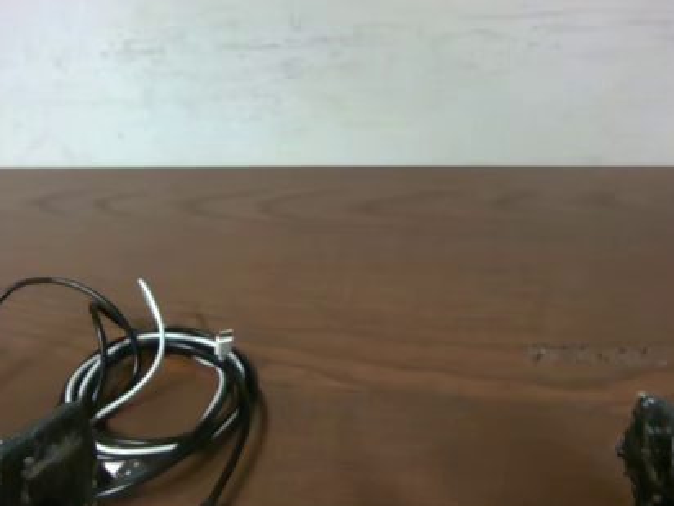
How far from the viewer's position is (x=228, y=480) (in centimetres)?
27.9

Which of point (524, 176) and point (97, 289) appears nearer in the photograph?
point (97, 289)

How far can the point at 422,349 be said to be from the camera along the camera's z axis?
1.143 feet

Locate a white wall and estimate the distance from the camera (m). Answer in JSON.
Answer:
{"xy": [370, 56], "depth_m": 0.545}

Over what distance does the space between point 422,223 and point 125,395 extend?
11.39 inches

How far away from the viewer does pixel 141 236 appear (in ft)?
1.726

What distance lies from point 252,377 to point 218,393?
3.2cm

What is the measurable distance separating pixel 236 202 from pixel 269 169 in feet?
0.277

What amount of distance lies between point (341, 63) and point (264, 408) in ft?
1.237

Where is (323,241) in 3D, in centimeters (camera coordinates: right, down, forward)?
(-1.2, -1.0, 48.0)

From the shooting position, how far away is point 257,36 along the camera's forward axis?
56.3 centimetres

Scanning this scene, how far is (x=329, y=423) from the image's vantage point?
30.4 cm

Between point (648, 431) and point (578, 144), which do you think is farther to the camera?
point (578, 144)

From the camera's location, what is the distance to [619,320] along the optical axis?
35.1 cm

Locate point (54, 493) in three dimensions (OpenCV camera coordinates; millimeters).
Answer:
(-45, 39, 85)

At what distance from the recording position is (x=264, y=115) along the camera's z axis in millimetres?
607

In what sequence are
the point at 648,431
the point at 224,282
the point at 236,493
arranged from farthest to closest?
the point at 224,282
the point at 236,493
the point at 648,431

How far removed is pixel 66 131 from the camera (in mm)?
686
